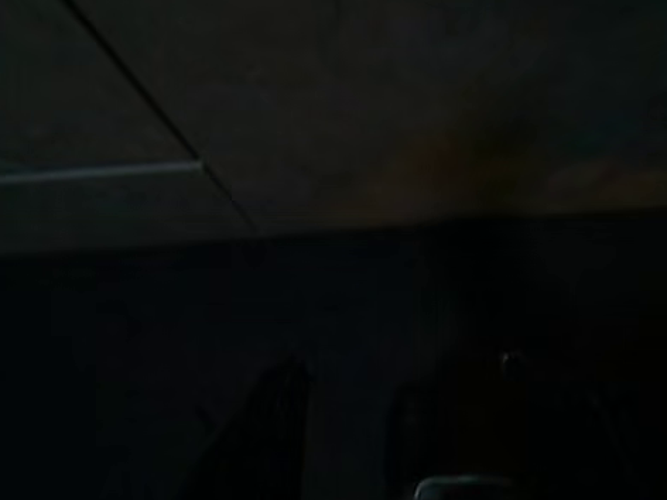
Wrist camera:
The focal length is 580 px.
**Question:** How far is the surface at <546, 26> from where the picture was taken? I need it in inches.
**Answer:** Looks like 8.1 in.

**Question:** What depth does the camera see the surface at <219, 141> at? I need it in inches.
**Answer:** 12.2 in, roughly.

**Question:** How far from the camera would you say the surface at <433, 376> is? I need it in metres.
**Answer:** Approximately 0.647 m.

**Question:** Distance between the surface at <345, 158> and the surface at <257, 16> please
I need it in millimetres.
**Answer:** About 162 mm apart.

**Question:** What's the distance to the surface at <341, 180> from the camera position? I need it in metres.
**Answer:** Around 0.397 m.

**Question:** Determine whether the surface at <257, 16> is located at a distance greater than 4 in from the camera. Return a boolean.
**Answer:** True

